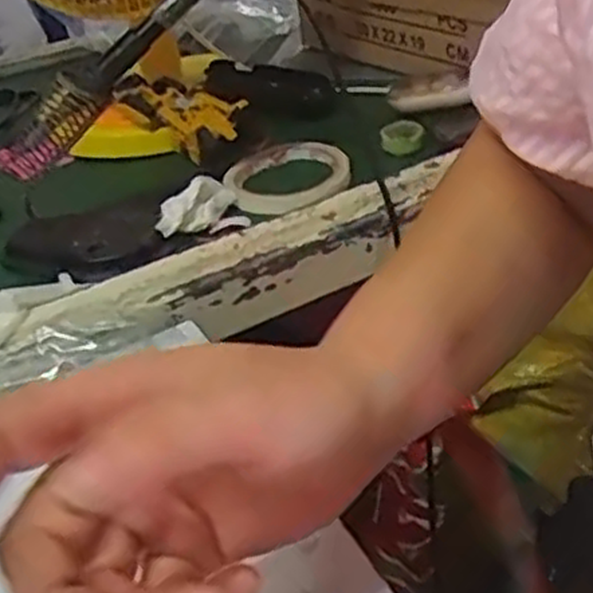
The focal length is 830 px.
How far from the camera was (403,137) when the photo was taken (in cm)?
63.8

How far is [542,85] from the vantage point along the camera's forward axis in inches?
11.81

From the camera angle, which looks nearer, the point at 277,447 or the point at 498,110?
the point at 277,447

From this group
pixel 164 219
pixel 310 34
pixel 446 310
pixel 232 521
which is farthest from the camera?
pixel 310 34

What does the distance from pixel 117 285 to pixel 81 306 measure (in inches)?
1.10

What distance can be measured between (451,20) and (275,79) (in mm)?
165

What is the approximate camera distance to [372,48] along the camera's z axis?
79.9 cm

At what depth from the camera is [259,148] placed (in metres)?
0.68

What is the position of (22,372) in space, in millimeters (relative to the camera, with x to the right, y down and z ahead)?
(-150, 41, 476)

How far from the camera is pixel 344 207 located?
22.28 inches

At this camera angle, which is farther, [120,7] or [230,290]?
[120,7]

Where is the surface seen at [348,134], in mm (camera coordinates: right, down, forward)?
(43, -136, 688)

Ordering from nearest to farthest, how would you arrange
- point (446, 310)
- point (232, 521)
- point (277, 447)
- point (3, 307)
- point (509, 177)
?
point (277, 447)
point (232, 521)
point (446, 310)
point (509, 177)
point (3, 307)

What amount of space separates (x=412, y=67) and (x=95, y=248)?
1.209 feet

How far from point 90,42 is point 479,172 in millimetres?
706

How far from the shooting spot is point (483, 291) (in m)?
0.35

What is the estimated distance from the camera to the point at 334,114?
71.2cm

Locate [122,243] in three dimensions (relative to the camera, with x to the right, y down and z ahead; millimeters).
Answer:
(-114, -36, 556)

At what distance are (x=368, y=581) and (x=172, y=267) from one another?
254 mm

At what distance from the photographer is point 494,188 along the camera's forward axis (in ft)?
1.25

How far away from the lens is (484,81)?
0.33m

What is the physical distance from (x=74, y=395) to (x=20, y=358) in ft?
0.80

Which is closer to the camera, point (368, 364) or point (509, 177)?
point (368, 364)
